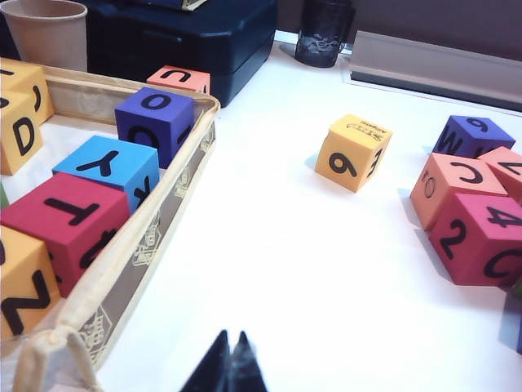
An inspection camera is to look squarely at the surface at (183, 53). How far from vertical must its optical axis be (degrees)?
85°
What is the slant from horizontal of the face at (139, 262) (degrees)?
78°
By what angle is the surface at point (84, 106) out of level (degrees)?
87°
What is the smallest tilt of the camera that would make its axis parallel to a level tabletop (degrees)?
38°
